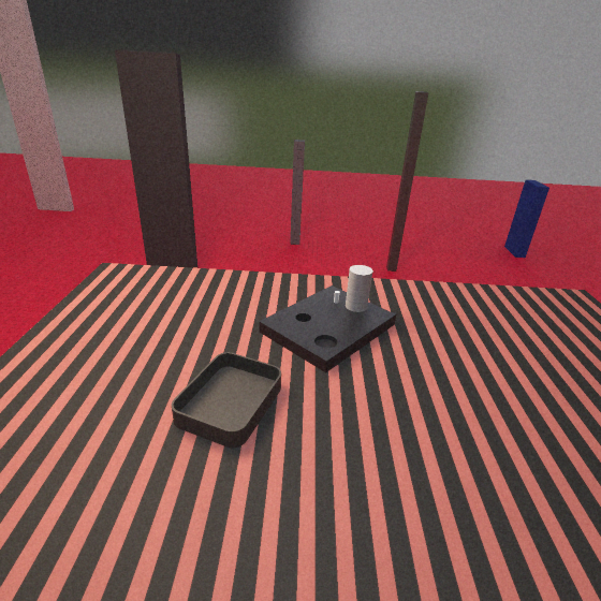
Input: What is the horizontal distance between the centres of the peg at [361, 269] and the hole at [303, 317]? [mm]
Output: 81
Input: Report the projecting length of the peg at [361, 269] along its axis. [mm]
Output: 56
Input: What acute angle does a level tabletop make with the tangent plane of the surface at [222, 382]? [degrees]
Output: 0
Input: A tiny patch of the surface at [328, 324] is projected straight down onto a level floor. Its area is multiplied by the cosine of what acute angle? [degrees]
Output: 0
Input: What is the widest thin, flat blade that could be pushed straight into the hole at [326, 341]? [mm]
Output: 28
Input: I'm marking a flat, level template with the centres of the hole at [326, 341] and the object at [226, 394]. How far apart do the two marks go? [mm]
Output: 136
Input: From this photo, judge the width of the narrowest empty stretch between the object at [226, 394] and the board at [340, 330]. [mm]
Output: 51
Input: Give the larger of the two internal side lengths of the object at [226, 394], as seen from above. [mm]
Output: 96
